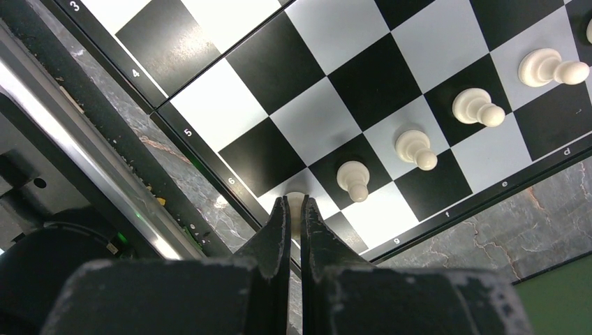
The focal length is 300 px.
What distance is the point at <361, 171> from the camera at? ~5.7 inches.
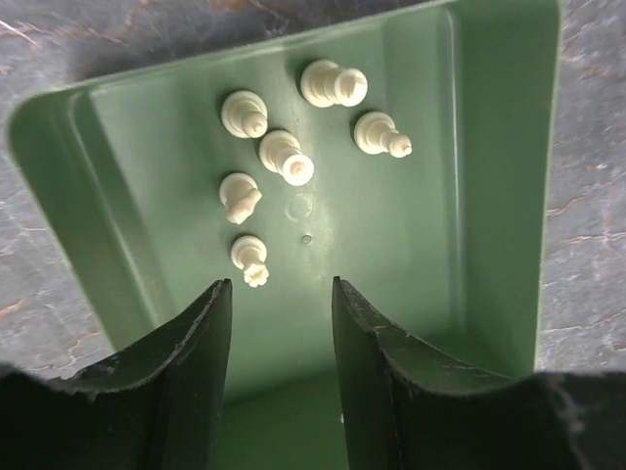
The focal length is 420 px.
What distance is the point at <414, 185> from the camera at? ~8.9 inches.
